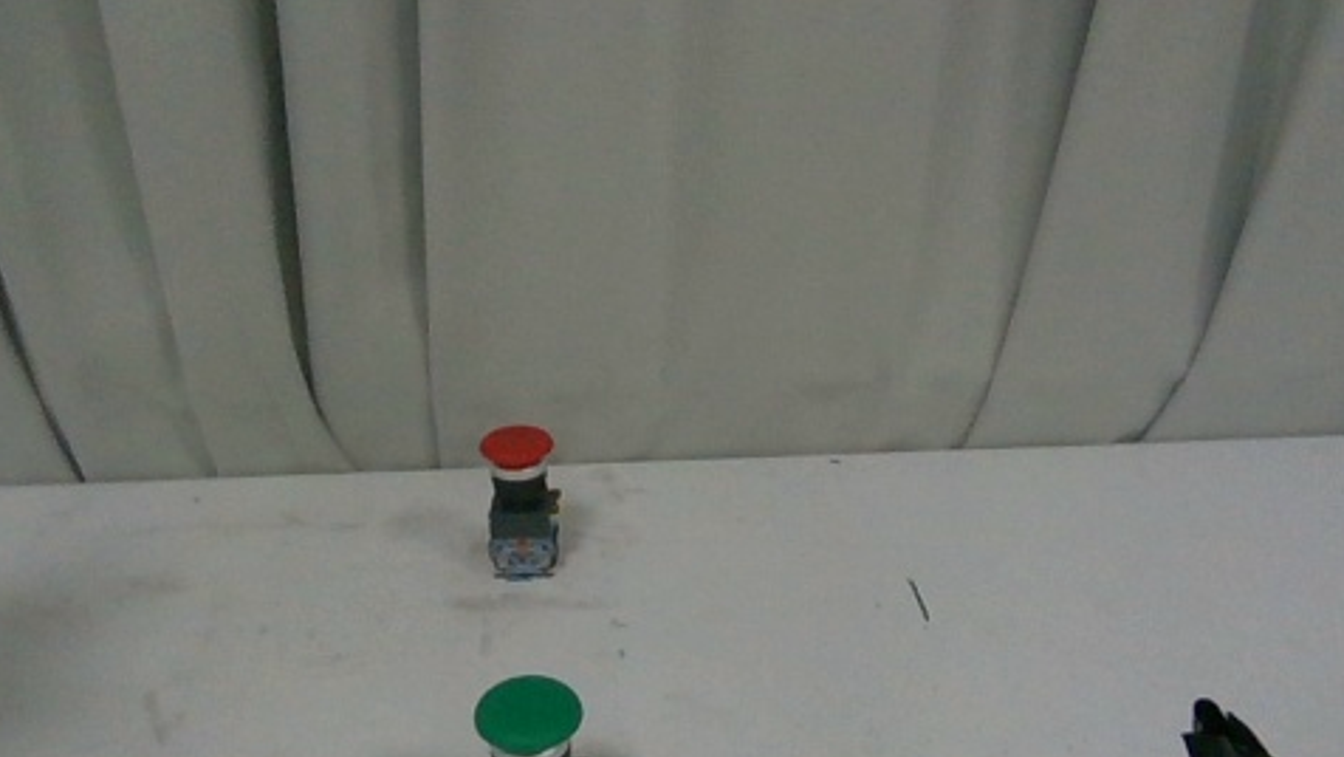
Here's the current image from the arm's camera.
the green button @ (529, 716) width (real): 3.6 cm.
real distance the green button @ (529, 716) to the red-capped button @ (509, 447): 21.6 cm.
